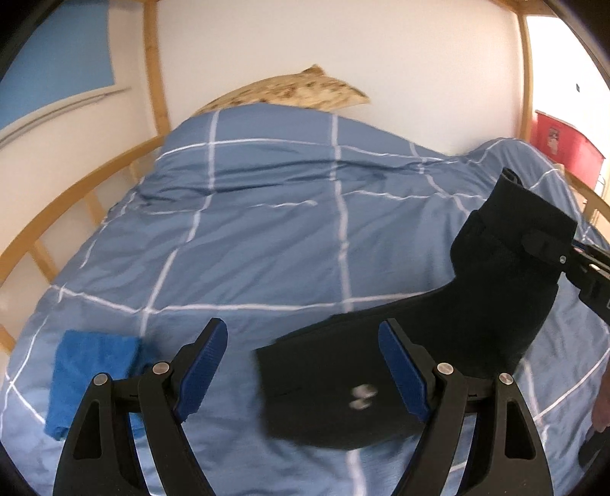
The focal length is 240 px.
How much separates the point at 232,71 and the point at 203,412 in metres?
1.14

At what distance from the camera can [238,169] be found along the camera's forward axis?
1.865 feet

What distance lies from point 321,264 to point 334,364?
171mm

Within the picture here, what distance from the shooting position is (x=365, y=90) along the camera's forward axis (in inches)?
30.03

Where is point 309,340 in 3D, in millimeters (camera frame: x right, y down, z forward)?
(7, 88, 242)

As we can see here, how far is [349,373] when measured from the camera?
0.23 metres

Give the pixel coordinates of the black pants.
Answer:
(439, 336)

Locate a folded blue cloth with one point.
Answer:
(92, 374)

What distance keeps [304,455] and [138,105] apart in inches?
53.84

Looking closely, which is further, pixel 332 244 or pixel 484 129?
pixel 484 129

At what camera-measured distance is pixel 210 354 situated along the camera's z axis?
0.290 feet

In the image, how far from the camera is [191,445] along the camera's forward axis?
0.18 metres

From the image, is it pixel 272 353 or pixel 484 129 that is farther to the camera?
pixel 484 129

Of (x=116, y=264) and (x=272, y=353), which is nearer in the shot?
(x=272, y=353)

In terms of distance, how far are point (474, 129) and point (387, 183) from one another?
2.433ft

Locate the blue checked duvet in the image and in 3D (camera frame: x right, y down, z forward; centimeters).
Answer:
(267, 237), at (-6.5, -4.0, 42.7)

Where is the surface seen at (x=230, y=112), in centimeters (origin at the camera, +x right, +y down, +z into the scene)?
(-19.6, -39.8, 52.6)

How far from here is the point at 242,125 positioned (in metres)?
0.53

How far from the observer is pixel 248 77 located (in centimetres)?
76.2

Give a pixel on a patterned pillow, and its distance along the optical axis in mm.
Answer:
(290, 94), 555 mm

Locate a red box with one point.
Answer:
(564, 145)

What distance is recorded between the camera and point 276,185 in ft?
1.87
